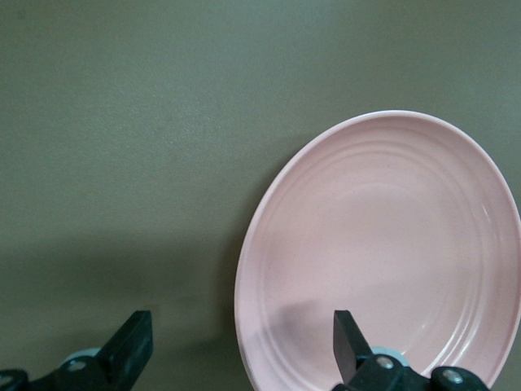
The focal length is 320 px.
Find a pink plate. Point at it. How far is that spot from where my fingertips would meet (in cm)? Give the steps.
Where the fingertips would meet: pixel (243, 318), depth: about 16.4 cm
Pink plate: pixel (383, 252), depth: about 20.0 cm
Forward = object depth - fingertip depth = 20.0 - 16.4 = 3.6 cm
Right of the fingertips: about 8.6 cm
Down from the fingertips: about -2.8 cm
Straight-line distance = sqrt(forward^2 + right^2 + down^2) = sqrt(3.6^2 + 8.6^2 + (-2.8)^2) = 9.7 cm
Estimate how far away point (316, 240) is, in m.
0.185
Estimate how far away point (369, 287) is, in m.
0.197
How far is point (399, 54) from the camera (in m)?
0.204
